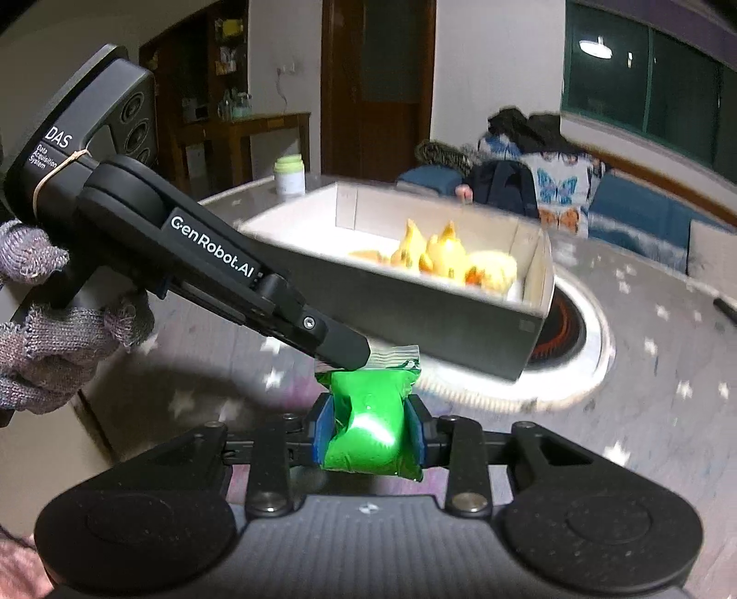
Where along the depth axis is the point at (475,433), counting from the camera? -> Depth: 8.6 cm.
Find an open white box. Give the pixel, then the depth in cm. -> (460,332), 25.8 cm
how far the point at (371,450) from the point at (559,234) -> I get 59.1 cm.
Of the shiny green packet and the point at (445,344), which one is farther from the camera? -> The point at (445,344) lies farther out.
